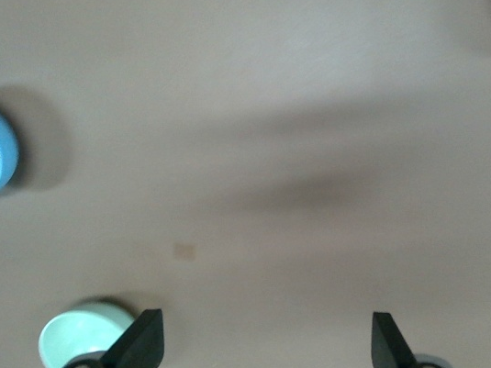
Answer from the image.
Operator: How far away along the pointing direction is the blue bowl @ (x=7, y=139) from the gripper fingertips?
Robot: 0.28 m
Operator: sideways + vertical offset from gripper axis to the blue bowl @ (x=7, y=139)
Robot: Left 0.33 m and up 0.09 m
